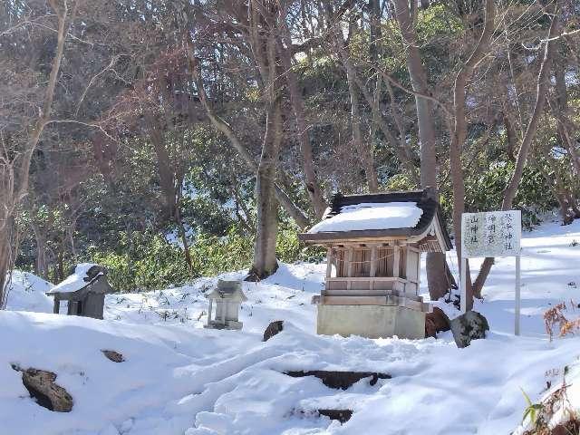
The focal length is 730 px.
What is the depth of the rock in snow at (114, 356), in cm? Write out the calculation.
Edge pixels: (102, 353), (124, 358)
Physical span ≈ 29.9 cm
Apparent span = √((124 − 102)² + (358 − 353)²) = 23 px
Distance from the camera = focal length × physical span / apparent span = 730 × 29.9 / 23 = 949.0 cm
